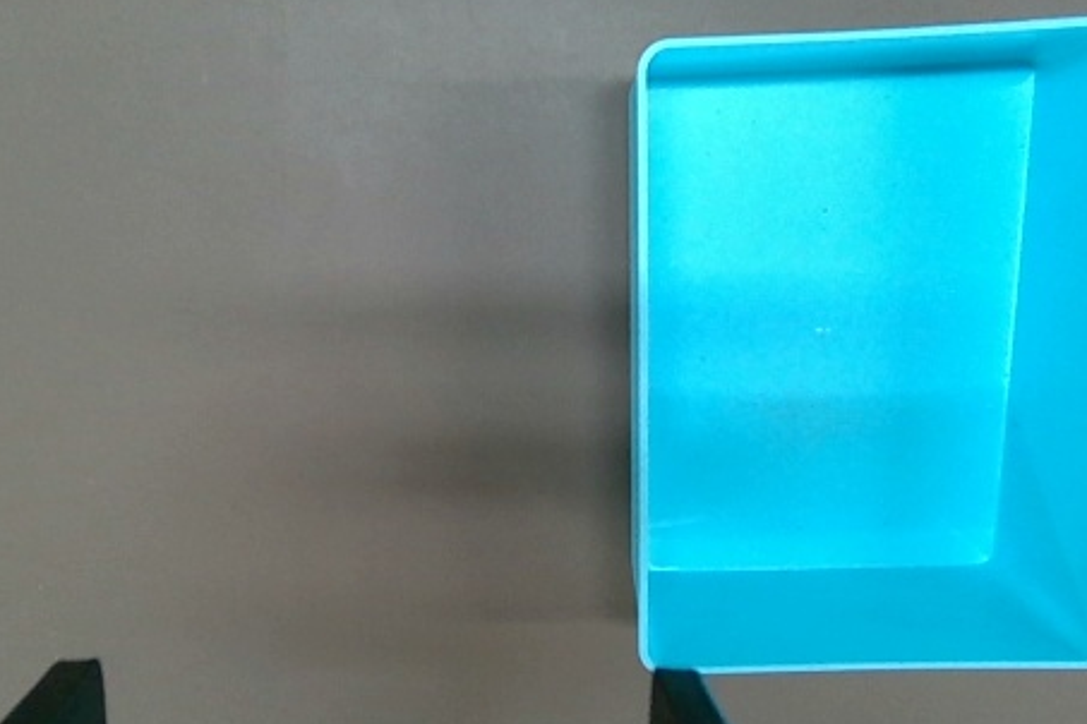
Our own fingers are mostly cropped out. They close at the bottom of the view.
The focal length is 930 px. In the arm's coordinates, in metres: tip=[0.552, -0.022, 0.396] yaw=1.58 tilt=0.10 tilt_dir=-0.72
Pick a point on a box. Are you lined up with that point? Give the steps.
Box: at (874, 624)
Where the gripper would land: (468, 326)
Gap right in the image ≈ 0.232 m
Gap up in the image ≈ -0.163 m
Image right, in the arm's axes = (cos(yaw), sin(yaw)) = (cos(1.58), sin(1.58)) = (-0.009, 1.000)
Image up, in the arm's axes = (-sin(yaw), cos(yaw)) = (-1.000, -0.009)
Move = gap right × image right + gap up × image up = 0.232 × (-0.009, 1.000) + (-0.163) × (-1.000, -0.009) = (0.161, 0.233) m
Target = tip + move = (0.552, -0.022) + (0.161, 0.233) = (0.713, 0.211) m
Length of the move = √(0.161² + 0.233²) = 0.283 m
Lined up (within 0.02 m)? 0.283 ≥ 0.02, so no
